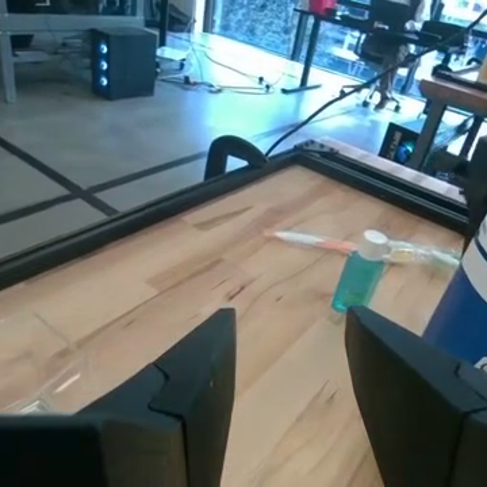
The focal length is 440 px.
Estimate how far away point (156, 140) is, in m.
2.941
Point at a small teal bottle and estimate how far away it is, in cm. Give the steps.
Position in the image: (365, 263)
Edge pixels: (345, 266), (378, 279)
Size in the image = √((378 - 345)² + (279 - 266)²) = 35 px
Actual size ≈ 3.3 cm
Distance = focal length · actual size / size in the image = 440 · 3.3 / 35 = 41.5 cm
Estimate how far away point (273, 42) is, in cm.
491.9
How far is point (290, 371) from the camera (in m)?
0.370
